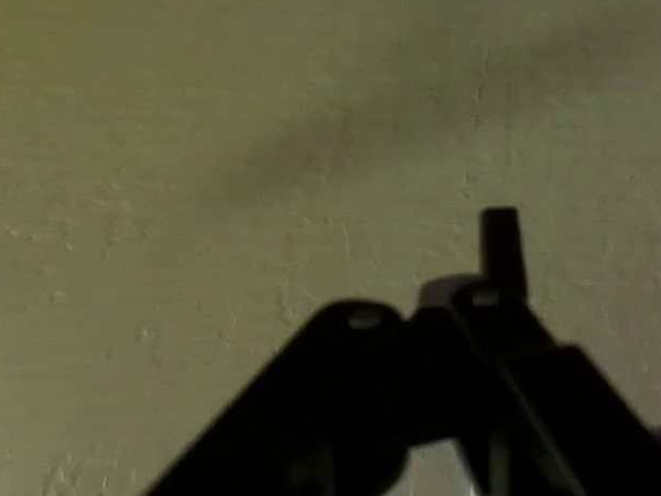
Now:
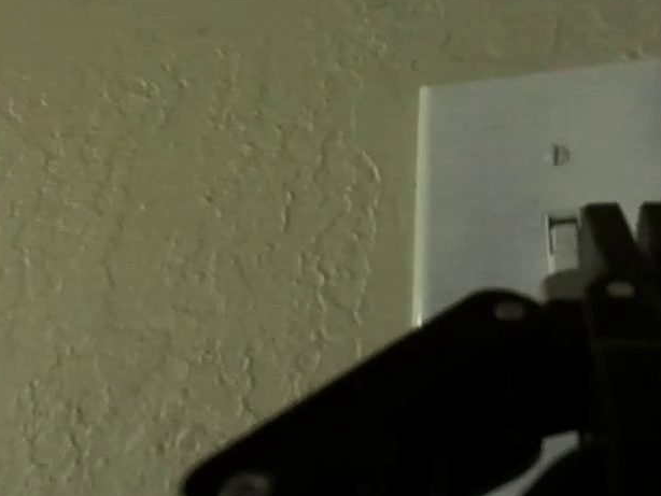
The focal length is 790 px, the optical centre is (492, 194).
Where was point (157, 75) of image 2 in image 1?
hidden
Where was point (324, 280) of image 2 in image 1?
out of view
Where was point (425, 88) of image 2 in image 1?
hidden
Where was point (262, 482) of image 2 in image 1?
on the gripper
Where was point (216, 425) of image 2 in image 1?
out of view
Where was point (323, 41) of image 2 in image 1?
hidden
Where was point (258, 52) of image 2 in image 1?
hidden
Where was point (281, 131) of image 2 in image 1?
out of view
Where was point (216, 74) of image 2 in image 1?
hidden
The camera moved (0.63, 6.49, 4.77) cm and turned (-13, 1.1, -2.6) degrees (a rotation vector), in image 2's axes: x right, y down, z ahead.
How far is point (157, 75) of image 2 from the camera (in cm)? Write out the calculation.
In image 1: hidden, so can't triangulate
Depth by eye ≈ 27.4 cm
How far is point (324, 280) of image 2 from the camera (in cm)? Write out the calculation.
In image 1: out of view, so can't triangulate
Depth by eye ≈ 21.8 cm
